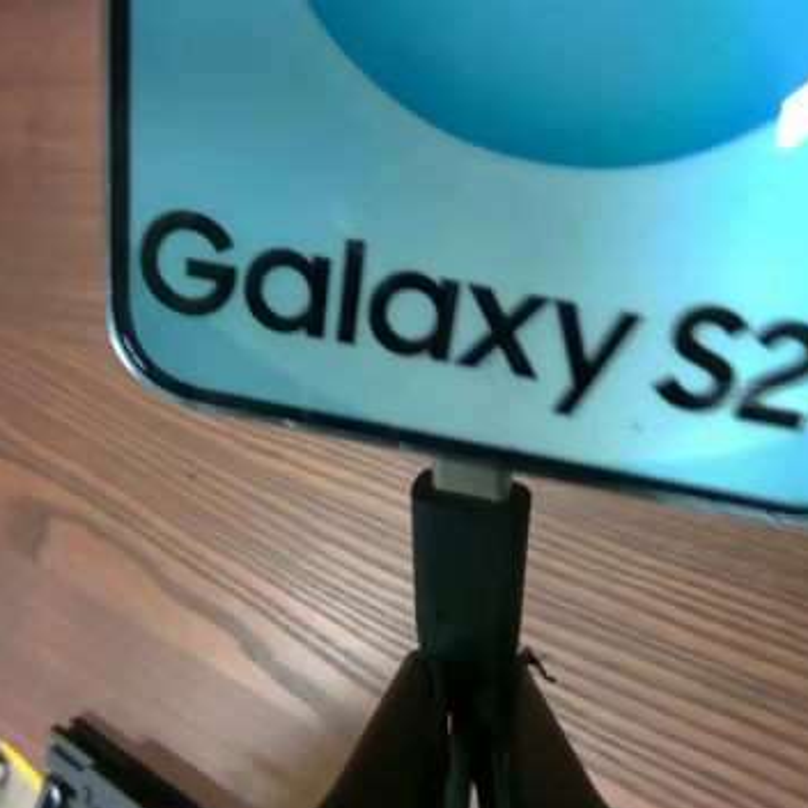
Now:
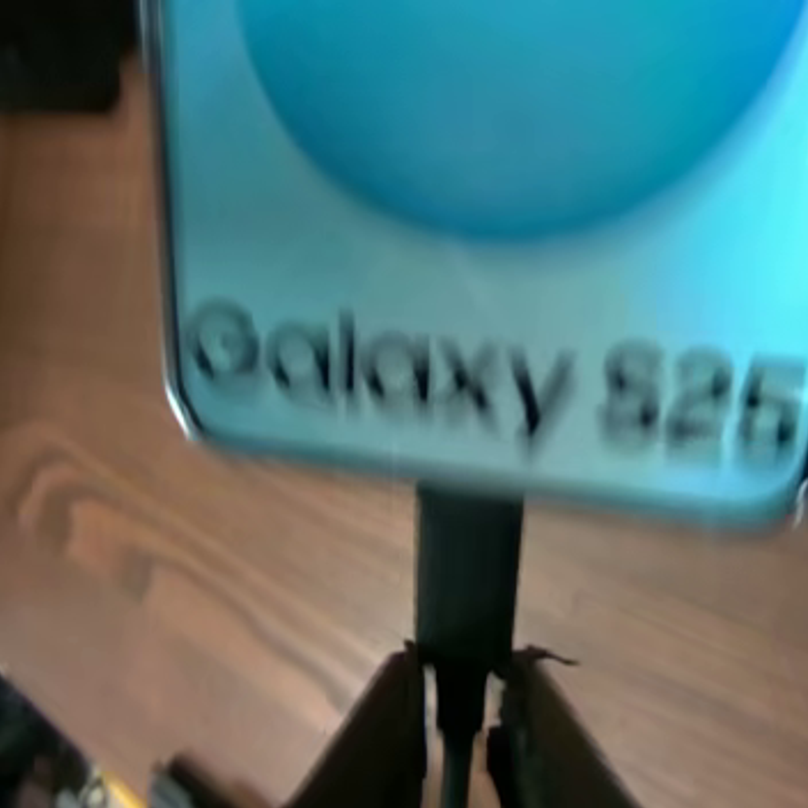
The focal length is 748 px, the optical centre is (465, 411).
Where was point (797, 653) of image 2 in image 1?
[719, 578]
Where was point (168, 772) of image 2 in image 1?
[69, 735]
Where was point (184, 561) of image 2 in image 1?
[84, 511]
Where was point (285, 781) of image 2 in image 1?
[203, 740]
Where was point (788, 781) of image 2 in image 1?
[707, 704]
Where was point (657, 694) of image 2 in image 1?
[580, 626]
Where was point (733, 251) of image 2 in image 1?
moved
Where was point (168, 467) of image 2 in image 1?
[64, 411]
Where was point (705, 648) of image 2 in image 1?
[629, 578]
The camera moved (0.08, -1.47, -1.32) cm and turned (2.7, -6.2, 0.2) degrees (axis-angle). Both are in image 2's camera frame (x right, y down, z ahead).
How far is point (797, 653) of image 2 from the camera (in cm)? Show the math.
In image 1: (719, 578)
Lens distortion: small
Corrected for the turn = (719, 578) rotated by (-2.7, 6.2, -0.2) degrees = (818, 623)
Disparity in y = 623 - 653 = -30 px
Pixels from centre = 623 - 411 = 212 px
Depth = (focal length · move down - pixels from centre · move ahead) / disparity = (748 · (-1.47) - 212 · (-1.32)) / (-30) = (-1099.56 - (-279.84)) / (-30) = -819.72 / (-30) = 27.3 cm
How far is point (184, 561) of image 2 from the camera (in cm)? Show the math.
In image 1: (84, 511)
Lens distortion: small
Corrected for the turn = (84, 511) rotated by (-2.7, 6.2, -0.2) degrees = (179, 543)
Disparity in y = 543 - 561 = -18 px
Pixels from centre = 543 - 411 = 132 px
Depth = (focal length · move down - pixels from centre · move ahead) / disparity = (748 · (-1.47) - 132 · (-1.32)) / (-18) = (-1099.56 - (-174.24)) / (-18) = -925.32 / (-18) = 51.4 cm
